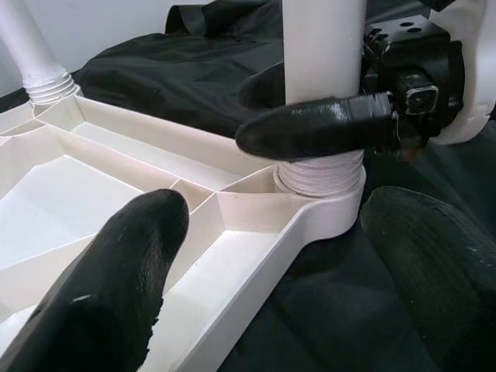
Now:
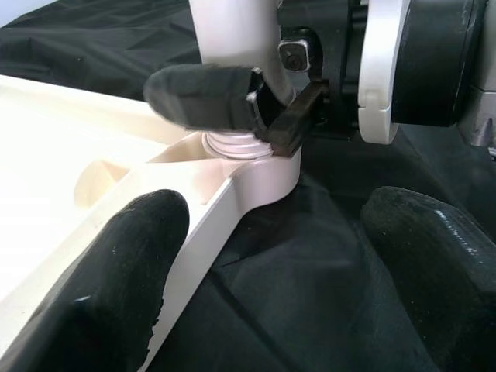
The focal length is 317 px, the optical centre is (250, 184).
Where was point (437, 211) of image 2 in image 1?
on the gripper
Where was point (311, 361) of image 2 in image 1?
out of view
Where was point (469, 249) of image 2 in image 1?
on the gripper
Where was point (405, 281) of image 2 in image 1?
on the gripper
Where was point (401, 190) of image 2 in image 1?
on the gripper
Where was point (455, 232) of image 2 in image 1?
on the gripper
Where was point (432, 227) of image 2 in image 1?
on the gripper
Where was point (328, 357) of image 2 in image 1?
out of view
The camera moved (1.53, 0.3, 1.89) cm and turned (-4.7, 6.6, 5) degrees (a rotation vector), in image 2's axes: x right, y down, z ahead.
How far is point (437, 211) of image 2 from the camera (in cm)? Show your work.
In image 1: it moves with the camera, so can't triangulate
Estimated depth ≈ 7.1 cm
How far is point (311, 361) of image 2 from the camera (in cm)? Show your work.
In image 1: out of view, so can't triangulate
Estimated depth ≈ 13.7 cm
